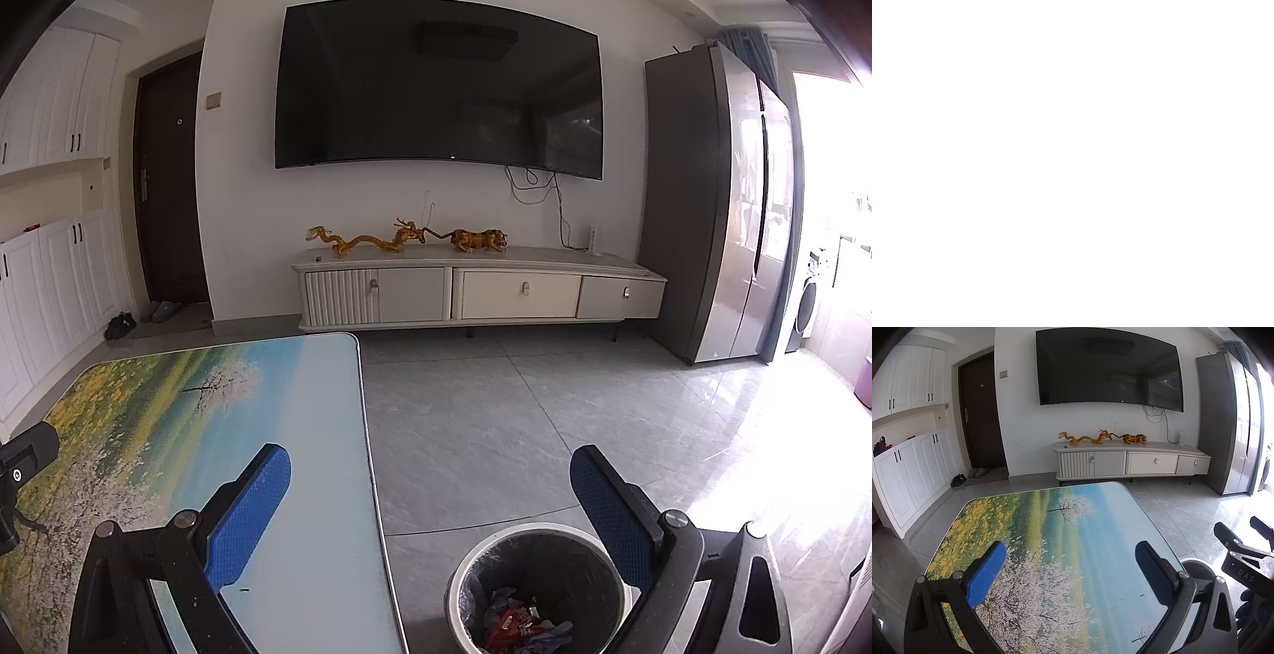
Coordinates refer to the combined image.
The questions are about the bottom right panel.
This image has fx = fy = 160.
In the depth comparison of the table at (1048, 528) and the dark door at (980, 415), the closer one is the table.
Between the spot at pixel (964, 482) and the spot at pixel (1165, 500), the one closer to the camera is the spot at pixel (1165, 500).
In camera coordinates, the spot at pixel (1180, 504) has a depth of 1.14 m.
The 3D distance between the dark door at (980, 415) and the table at (1048, 528) comes to 2.36 m.
